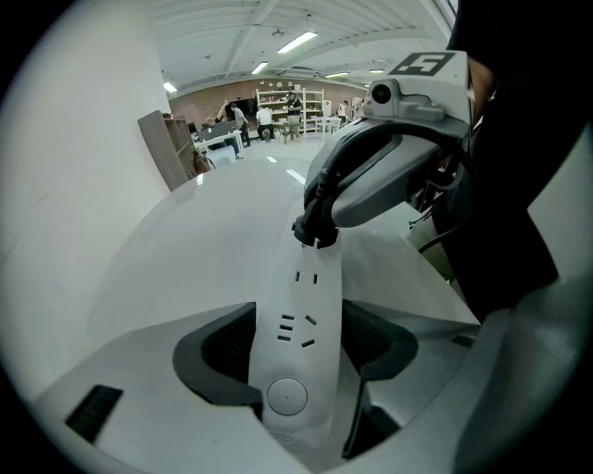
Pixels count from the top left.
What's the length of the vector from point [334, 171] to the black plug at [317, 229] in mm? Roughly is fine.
42 mm

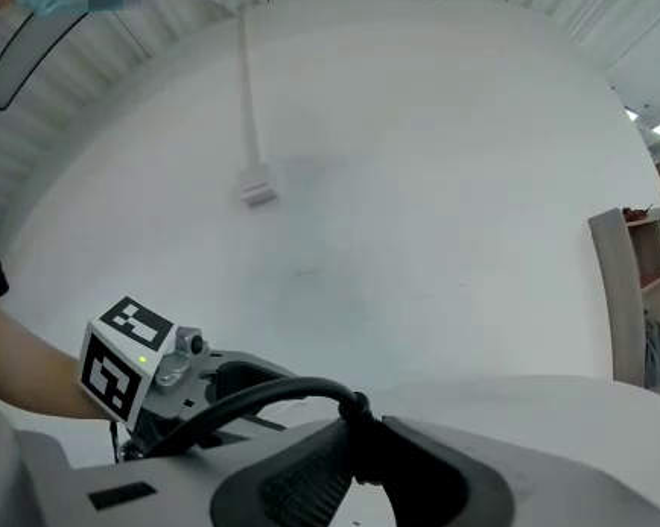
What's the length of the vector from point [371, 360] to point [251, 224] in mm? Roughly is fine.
485 mm

